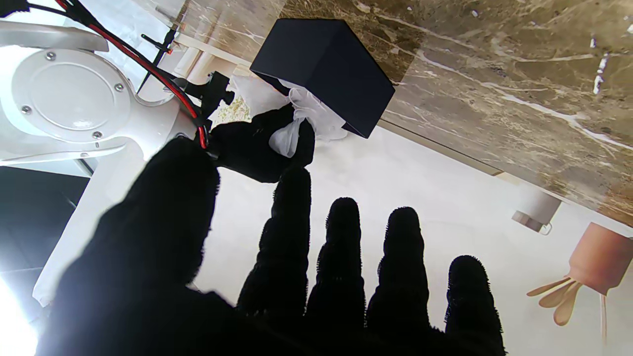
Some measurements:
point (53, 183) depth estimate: 2.45m
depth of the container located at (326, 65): 0.27m
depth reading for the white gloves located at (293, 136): 0.34m
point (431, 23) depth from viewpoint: 0.20m
